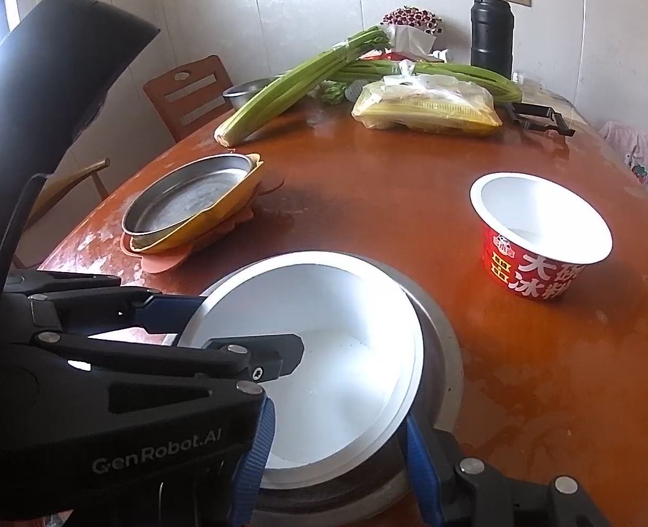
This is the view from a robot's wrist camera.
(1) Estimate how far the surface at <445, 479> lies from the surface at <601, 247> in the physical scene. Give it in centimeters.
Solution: 19 cm
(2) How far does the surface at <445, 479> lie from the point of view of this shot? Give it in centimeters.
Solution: 6 cm
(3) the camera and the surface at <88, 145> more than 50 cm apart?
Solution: Yes
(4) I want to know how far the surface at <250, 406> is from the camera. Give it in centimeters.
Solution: 7 cm
